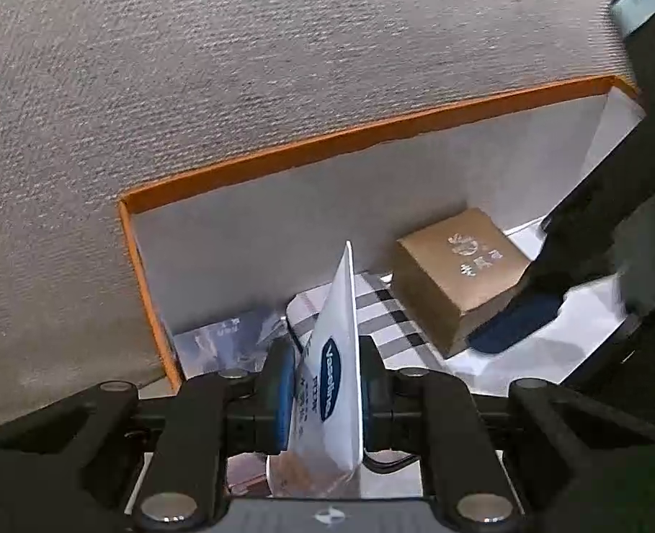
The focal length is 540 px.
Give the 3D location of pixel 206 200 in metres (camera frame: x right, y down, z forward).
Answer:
(-0.050, -0.027, 0.218)

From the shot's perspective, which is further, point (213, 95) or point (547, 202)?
point (547, 202)

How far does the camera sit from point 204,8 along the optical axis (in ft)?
0.635

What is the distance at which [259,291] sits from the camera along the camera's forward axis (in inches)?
10.75

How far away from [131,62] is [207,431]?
162mm

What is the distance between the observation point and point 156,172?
218 millimetres

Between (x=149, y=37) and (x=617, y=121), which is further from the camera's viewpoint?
(x=617, y=121)

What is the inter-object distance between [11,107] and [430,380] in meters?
0.180

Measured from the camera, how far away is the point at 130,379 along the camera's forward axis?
0.275 m

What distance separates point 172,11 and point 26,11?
5.9 cm

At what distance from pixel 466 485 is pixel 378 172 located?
0.202m

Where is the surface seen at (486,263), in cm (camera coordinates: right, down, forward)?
(8.3, -0.1, 27.6)

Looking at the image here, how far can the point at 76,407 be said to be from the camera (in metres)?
0.085

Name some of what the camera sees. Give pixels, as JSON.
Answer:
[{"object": "white tube", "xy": [336, 390]}]

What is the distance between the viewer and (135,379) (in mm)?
276

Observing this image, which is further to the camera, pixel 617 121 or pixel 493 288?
pixel 617 121

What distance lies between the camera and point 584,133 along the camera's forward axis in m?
0.317

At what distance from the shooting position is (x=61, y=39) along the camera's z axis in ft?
0.571
